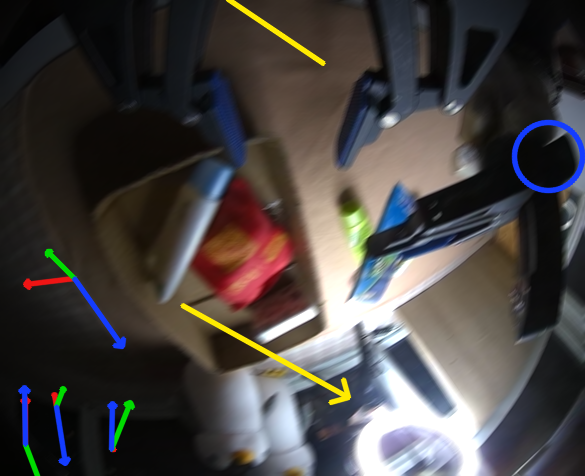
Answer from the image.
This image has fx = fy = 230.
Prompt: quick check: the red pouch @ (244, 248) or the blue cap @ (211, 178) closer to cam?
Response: the blue cap

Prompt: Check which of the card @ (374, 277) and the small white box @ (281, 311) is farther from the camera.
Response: the small white box

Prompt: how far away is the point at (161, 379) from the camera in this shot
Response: about 31.2 cm

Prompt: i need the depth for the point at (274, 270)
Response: about 23.9 cm

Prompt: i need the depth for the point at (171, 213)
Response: about 17.9 cm

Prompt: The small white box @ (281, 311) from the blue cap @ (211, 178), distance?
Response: about 17.6 cm

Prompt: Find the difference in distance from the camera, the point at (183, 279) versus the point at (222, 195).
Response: about 5.4 cm

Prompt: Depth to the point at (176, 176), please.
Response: about 19.3 cm

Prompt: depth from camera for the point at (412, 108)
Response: about 6.6 cm

